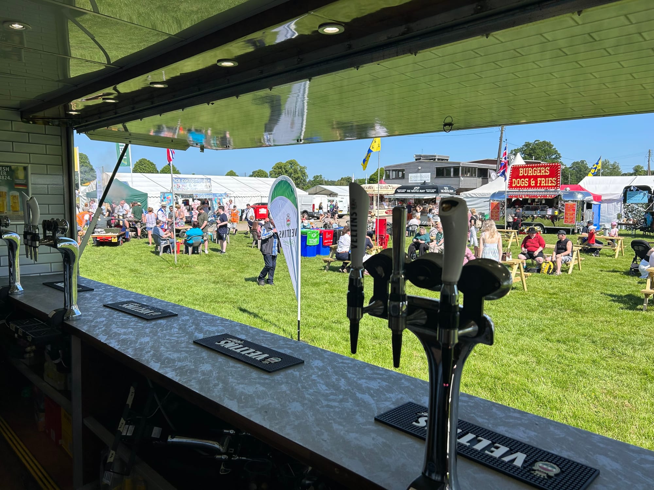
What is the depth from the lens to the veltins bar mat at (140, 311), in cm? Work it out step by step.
Edges: (103, 305), (177, 314)
Physical span parallel to the image plane ≈ 39.0 cm
Span in the image = √((177 − 103)² + (314 − 305)²) = 75 px
Focal length ≈ 460 px
Depth = focal length × physical span ÷ span in the image = 460 × 39.0 ÷ 75 = 239.2 cm
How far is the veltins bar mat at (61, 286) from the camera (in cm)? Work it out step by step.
Edges: (43, 282), (92, 290)
Physical span parallel to the image plane ≈ 33.9 cm
Span in the image = √((92 − 43)² + (290 − 282)²) = 50 px
Depth = focal length × physical span ÷ span in the image = 460 × 33.9 ÷ 50 = 311.9 cm
